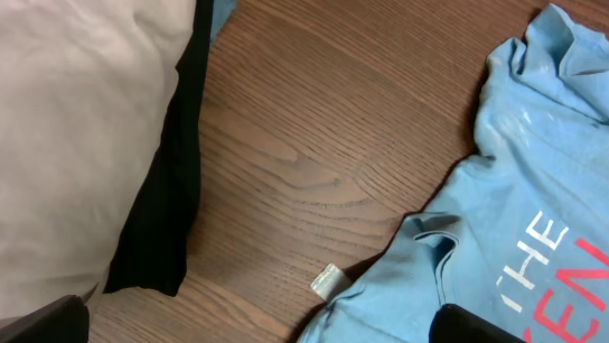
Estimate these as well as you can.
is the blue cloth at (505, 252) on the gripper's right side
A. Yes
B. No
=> A.
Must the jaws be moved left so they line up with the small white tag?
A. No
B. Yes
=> A.
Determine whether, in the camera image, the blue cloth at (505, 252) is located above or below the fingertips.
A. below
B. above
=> B.
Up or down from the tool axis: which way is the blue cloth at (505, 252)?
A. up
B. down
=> B.
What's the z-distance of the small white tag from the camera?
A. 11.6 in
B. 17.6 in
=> A.
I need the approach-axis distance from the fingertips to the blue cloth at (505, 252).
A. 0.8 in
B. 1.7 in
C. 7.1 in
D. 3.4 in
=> C.
